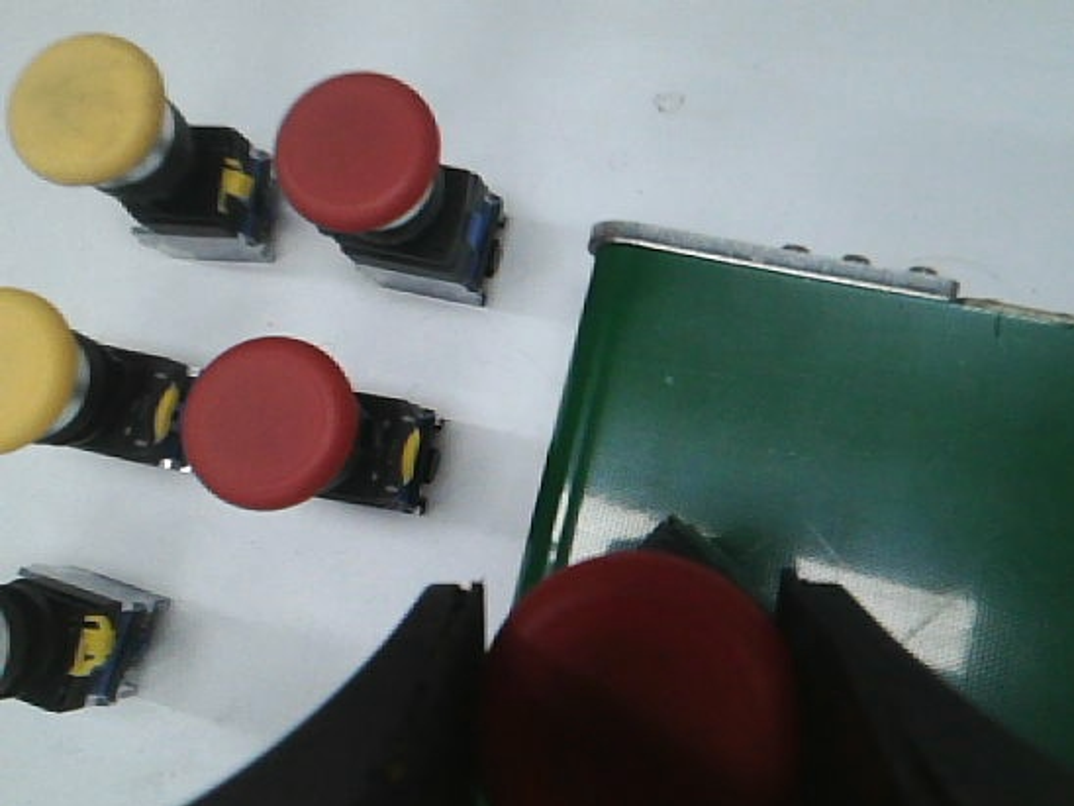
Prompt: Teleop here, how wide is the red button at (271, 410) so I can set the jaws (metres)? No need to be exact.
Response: 0.04

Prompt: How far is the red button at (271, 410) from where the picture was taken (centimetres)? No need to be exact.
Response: 21

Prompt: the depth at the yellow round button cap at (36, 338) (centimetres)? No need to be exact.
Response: 22

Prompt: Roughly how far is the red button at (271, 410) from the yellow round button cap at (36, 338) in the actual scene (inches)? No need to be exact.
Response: 2

